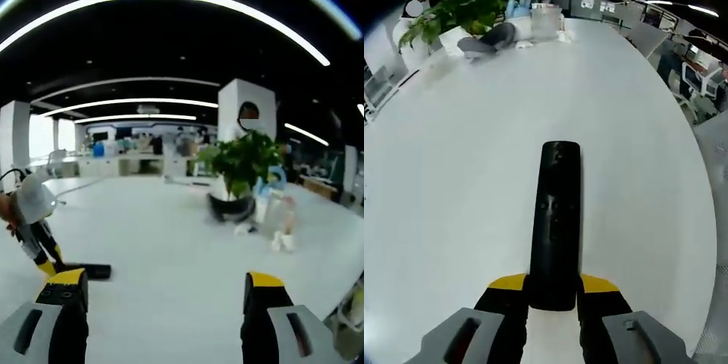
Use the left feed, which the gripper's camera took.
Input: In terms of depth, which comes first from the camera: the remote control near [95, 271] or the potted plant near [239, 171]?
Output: the remote control
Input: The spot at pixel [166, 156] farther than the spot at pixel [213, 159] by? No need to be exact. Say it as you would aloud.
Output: two thousand five hundred eleven millimetres
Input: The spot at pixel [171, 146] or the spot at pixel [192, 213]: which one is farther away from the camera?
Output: the spot at pixel [171, 146]
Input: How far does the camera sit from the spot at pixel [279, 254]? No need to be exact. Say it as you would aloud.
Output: three hundred thirty-nine millimetres
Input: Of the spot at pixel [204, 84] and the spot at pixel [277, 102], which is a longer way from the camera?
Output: the spot at pixel [204, 84]
